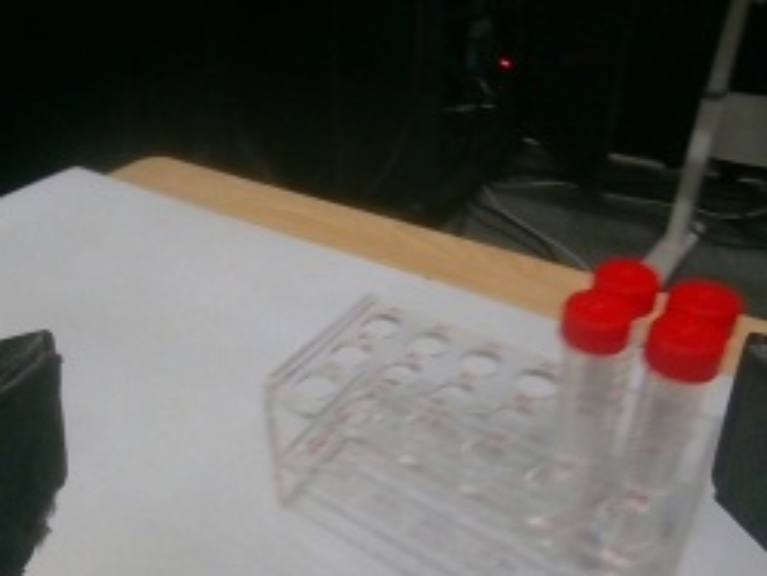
Operator: open gripper how much for the red cap at column 599, row 315, in cm? Digits only.
Robot: 1.8
